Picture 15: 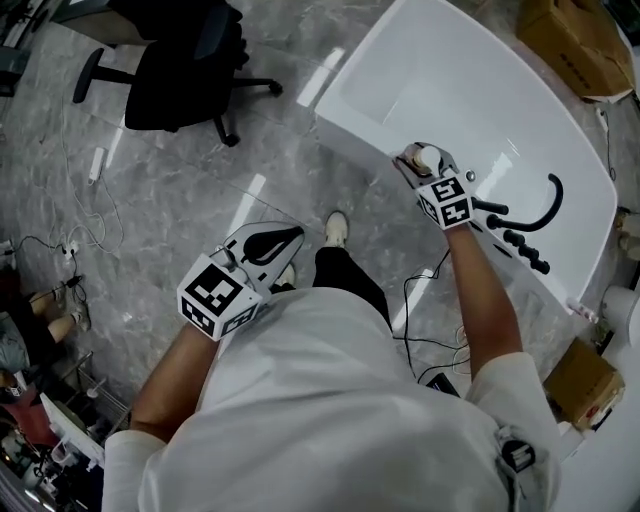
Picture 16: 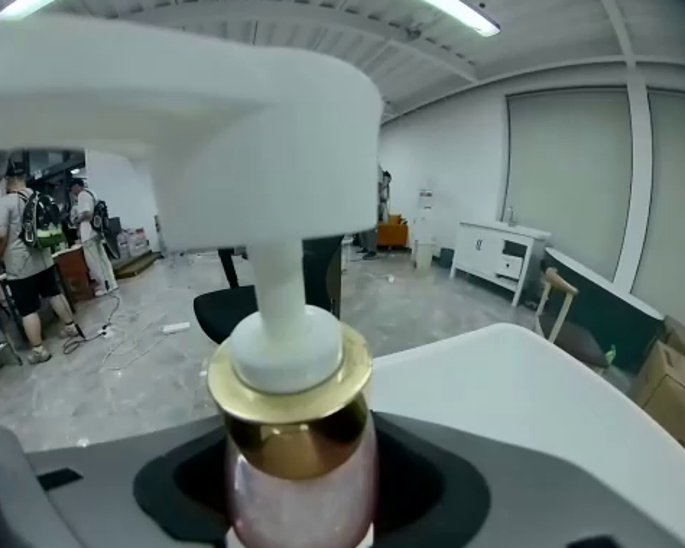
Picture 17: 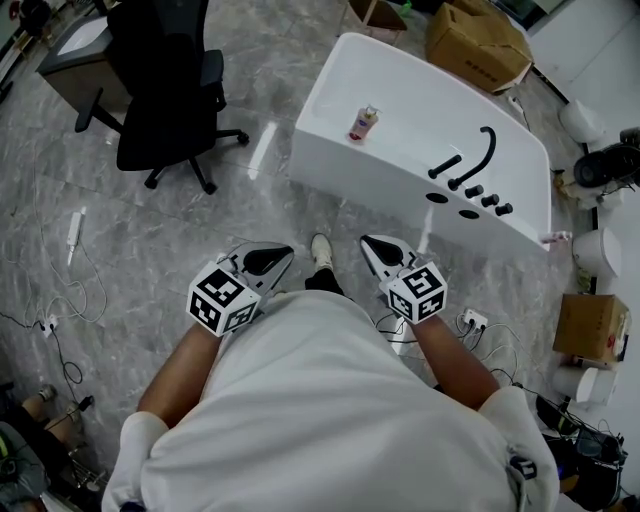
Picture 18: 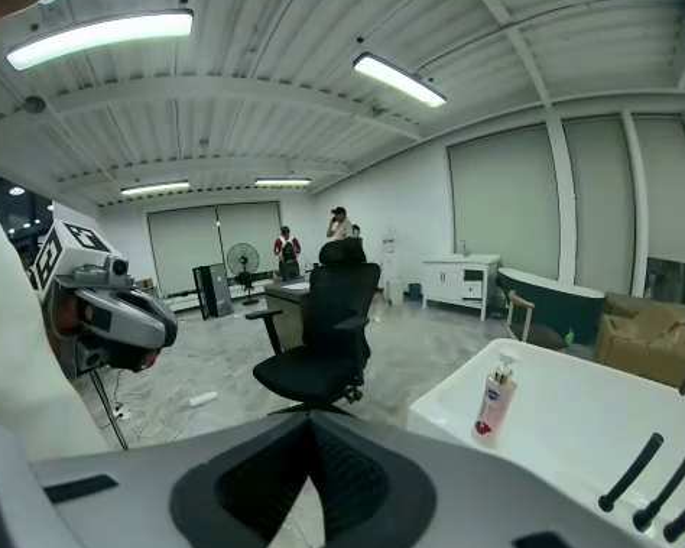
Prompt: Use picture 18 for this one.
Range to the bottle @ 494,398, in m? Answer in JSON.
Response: {"result_m": 0.42}

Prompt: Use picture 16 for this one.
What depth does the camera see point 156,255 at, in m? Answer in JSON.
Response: {"result_m": 4.04}

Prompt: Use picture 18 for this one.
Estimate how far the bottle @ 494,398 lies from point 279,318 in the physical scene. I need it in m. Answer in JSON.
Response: {"result_m": 1.86}

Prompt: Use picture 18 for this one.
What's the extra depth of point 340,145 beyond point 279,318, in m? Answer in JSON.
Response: {"result_m": 2.17}

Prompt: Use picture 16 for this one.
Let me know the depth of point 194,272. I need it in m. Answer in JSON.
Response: {"result_m": 3.02}

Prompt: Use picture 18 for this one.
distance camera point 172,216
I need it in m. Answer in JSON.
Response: {"result_m": 4.69}

